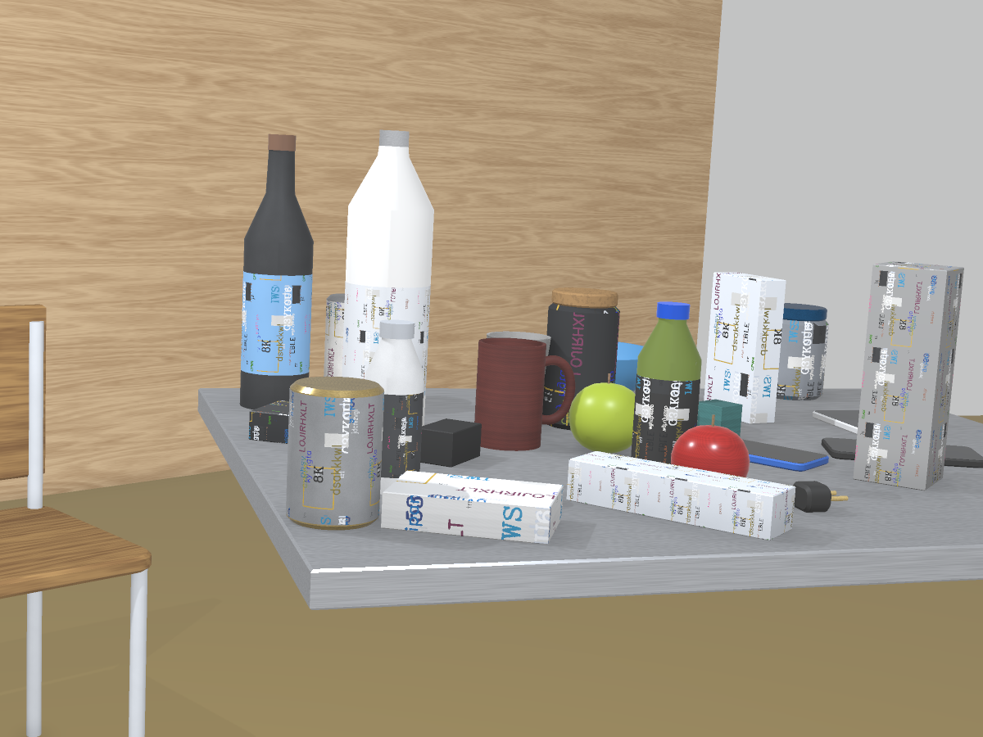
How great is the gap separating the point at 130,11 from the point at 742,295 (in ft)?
11.44

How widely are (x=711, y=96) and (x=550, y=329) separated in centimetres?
547.1

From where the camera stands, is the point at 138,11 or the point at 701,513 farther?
the point at 138,11

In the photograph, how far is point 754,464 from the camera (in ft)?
4.77

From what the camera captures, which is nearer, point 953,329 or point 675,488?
point 675,488

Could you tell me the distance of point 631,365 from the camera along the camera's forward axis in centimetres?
170.5

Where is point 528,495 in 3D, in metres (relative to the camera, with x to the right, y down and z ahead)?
(0.029, 0.100, 1.146)

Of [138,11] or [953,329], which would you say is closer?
[953,329]

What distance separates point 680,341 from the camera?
132.1cm

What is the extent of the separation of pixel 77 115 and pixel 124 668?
2.06 meters

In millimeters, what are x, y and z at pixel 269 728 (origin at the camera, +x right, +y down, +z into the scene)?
(-452, 731, 2950)

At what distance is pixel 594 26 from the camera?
6193mm

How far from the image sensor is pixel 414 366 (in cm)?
124.3

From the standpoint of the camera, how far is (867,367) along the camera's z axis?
1390 mm

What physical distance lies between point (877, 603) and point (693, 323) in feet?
10.15

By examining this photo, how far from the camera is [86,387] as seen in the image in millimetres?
4749

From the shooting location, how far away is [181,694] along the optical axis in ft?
10.19

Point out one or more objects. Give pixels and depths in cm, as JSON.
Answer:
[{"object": "can", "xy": [334, 452], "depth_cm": 111.3}]
